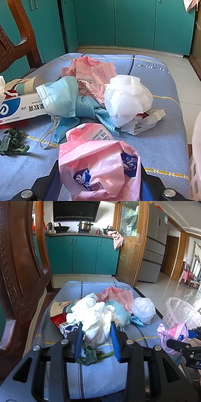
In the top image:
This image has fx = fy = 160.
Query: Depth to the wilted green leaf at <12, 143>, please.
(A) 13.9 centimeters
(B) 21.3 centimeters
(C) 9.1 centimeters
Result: (B)
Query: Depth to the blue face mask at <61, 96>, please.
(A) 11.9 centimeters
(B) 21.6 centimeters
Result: (B)
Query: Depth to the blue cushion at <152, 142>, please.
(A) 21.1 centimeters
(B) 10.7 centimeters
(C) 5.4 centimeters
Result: (A)
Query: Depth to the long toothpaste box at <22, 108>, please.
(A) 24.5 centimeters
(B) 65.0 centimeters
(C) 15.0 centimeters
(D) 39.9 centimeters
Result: (A)
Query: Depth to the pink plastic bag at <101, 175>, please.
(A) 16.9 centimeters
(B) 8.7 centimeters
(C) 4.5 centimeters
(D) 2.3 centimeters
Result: (B)
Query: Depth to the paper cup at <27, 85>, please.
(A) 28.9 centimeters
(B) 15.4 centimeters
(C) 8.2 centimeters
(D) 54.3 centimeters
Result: (A)
